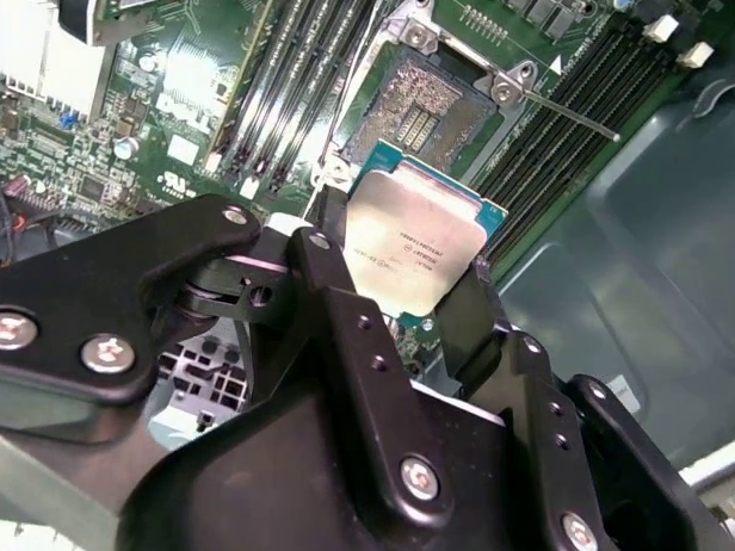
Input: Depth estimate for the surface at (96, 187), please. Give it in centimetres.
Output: 24.8
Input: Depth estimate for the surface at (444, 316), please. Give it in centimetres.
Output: 15.2
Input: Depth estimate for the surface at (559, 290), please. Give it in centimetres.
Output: 23.0
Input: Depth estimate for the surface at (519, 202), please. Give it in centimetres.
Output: 24.4
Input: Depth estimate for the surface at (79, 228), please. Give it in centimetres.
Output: 27.4
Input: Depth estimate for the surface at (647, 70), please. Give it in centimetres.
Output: 20.8
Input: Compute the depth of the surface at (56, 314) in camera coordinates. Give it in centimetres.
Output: 6.2
